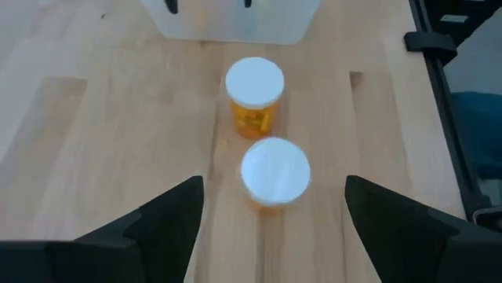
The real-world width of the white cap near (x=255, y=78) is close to 4.4 cm.
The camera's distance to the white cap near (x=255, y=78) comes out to 19.3 cm.
